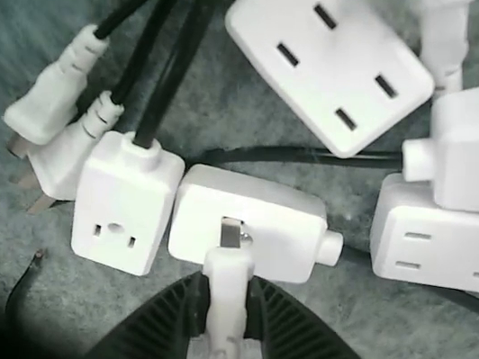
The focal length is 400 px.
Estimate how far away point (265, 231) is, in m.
0.141
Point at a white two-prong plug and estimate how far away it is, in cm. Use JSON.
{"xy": [224, 308], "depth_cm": 11.6}
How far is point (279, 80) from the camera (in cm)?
11.7
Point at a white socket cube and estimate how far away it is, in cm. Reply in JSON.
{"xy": [122, 208], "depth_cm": 13.8}
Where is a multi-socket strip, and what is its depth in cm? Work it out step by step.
Pixel: (329, 58)
Endpoints: (278, 94), (373, 11)
Size in pixels = √((373 - 278)² + (94 - 11)²) = 126 px
Real size ≈ 3.3 cm
Distance = focal length · real size / size in pixels = 400 · 3.3 / 126 = 10.5 cm
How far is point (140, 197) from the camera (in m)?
0.134
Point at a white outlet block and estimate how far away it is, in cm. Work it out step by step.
Pixel: (257, 227)
Endpoints: (174, 208), (342, 246)
Size in pixels = √((342 - 174)² + (246 - 208)²) = 172 px
Real size ≈ 6.1 cm
Distance = focal length · real size / size in pixels = 400 · 6.1 / 172 = 14.2 cm
